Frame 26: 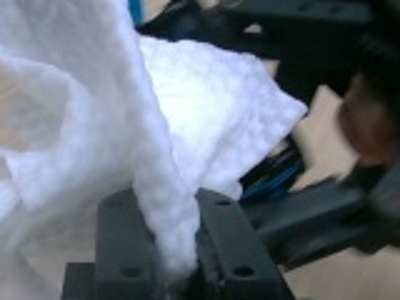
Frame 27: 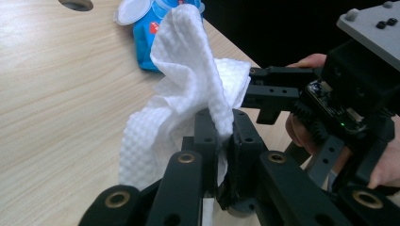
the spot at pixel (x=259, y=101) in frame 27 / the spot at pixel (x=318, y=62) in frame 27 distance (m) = 0.06
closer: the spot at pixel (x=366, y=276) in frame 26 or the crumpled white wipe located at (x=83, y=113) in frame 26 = crumpled white wipe located at (x=83, y=113) in frame 26
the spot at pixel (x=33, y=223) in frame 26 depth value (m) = 0.10
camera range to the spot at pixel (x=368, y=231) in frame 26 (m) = 0.14
